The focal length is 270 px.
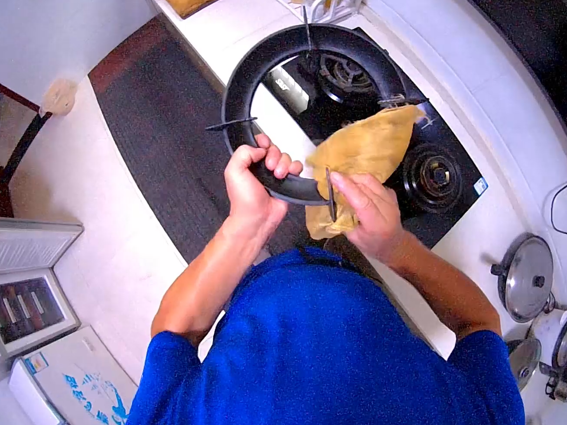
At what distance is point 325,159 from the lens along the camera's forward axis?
1.285 feet

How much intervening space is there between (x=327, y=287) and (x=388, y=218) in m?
0.141

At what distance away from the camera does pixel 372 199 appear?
0.951 feet

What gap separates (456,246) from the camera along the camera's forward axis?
745 mm

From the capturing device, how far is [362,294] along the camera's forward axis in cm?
36.6

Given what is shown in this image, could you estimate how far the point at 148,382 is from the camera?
10.27 inches

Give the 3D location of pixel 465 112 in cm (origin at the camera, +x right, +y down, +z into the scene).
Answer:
(61.6, -35.4, 71.1)

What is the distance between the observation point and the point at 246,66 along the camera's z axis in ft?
0.989

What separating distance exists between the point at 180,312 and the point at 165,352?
0.209 feet

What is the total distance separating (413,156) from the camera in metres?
0.733

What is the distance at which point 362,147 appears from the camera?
342 millimetres

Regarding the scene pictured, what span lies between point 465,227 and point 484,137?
331mm

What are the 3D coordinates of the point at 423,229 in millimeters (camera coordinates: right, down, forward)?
(419, 51, 724)

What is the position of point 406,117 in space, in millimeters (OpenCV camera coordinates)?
(154, -123, 296)

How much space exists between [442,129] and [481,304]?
627mm

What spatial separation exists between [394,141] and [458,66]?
2.109ft

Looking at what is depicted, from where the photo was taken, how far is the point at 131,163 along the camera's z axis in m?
1.554
